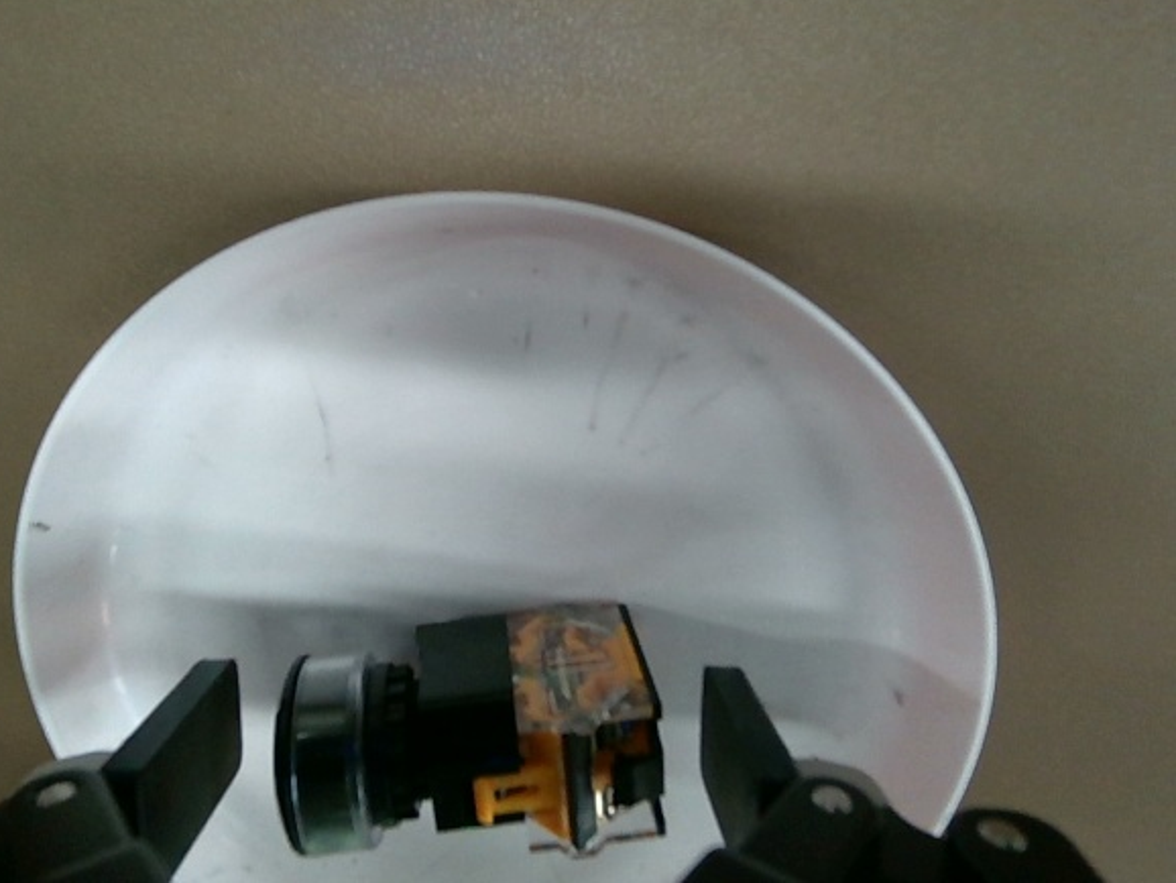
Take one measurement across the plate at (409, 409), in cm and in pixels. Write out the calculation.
Real size ~ 17.3 cm
Opposite edges: (16, 540), (977, 534)
Size in the image = sqrt((977 - 16)**2 + (540 - 534)**2) = 961 px
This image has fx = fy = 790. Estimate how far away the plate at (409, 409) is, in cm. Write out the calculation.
Depth = focal length * real size / size in the image = 790 * 17.3 / 961 = 14.2 cm
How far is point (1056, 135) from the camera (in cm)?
13.0
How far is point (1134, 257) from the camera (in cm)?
13.5
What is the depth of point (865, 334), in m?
0.143
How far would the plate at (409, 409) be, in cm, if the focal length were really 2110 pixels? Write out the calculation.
Depth = focal length * real size / size in the image = 2110 * 17.3 / 961 = 38.0 cm
